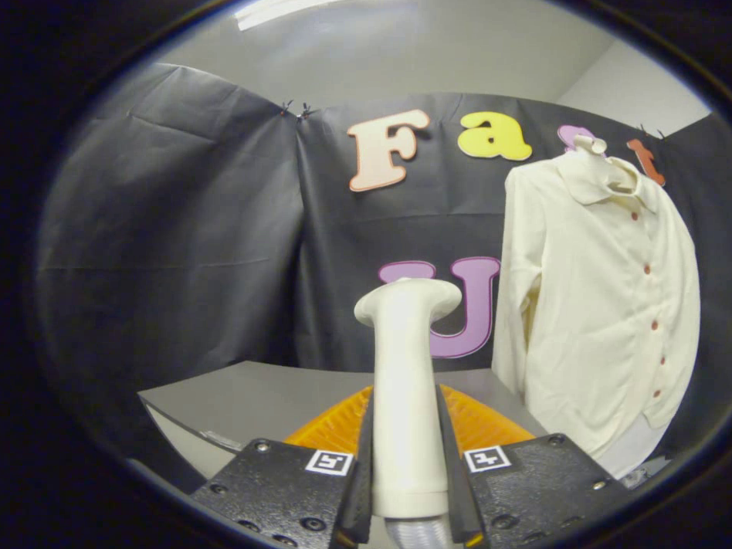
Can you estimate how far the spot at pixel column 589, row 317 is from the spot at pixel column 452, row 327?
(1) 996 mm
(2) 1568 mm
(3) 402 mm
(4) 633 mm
(3) 402 mm
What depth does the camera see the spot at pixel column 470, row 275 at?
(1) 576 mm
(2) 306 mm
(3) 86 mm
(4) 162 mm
(1) 576 mm
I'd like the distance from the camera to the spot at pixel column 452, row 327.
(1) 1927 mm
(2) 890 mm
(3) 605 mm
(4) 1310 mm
(3) 605 mm
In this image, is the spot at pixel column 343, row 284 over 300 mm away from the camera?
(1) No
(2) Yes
(2) Yes
